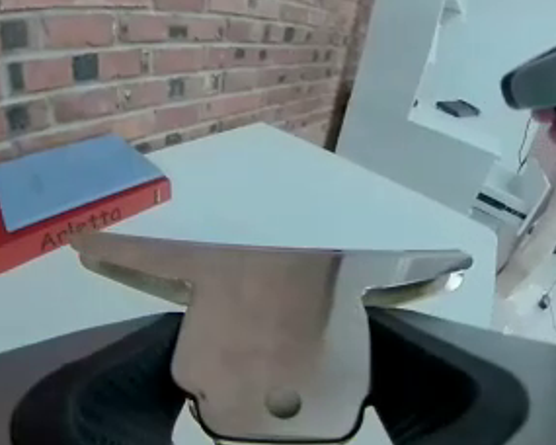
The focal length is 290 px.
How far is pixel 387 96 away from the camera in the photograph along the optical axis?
38.50 inches

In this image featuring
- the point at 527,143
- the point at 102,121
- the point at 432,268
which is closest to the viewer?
the point at 432,268

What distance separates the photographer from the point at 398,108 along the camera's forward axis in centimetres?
97.5

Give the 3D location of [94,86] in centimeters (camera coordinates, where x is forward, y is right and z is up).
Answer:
(38.8, -29.3, 20.7)

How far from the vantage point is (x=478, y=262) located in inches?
16.32

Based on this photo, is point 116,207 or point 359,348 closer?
point 359,348

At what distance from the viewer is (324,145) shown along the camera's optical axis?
124.9cm

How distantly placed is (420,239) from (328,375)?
43.1cm

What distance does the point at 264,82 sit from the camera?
719 mm

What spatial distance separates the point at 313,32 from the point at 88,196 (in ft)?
2.56

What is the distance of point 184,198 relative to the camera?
1.432 feet

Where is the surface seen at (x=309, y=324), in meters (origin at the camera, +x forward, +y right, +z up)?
(0.079, 0.008, -0.028)

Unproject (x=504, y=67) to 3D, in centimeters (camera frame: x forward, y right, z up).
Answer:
(140.9, 143.8, 92.7)

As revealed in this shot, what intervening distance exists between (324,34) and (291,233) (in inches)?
29.86

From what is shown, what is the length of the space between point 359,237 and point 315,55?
0.69 metres

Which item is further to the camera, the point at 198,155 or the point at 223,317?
the point at 198,155

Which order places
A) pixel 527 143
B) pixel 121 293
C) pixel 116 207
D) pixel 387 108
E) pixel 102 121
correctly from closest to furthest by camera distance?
pixel 121 293
pixel 116 207
pixel 102 121
pixel 387 108
pixel 527 143

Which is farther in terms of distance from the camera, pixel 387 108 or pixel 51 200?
pixel 387 108

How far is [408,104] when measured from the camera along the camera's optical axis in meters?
0.95

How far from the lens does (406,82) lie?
3.003 feet

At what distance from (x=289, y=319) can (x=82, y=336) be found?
5.5 cm

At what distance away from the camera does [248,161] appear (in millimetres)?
561

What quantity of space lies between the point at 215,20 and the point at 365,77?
26.97 inches
